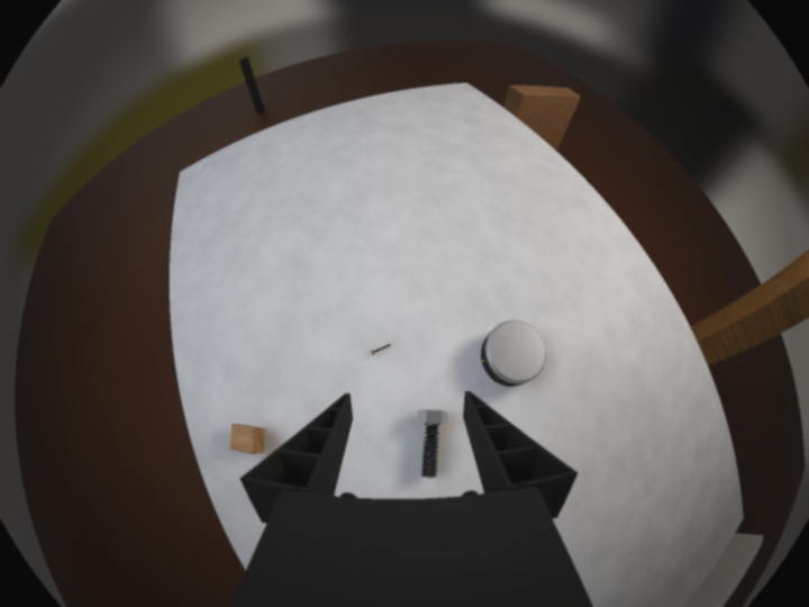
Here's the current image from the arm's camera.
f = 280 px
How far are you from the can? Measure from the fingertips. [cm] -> 22.9 cm
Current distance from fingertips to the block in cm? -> 26.2 cm
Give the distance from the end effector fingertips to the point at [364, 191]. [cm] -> 43.2 cm
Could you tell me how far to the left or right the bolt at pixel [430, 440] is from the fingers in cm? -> right 2.8 cm
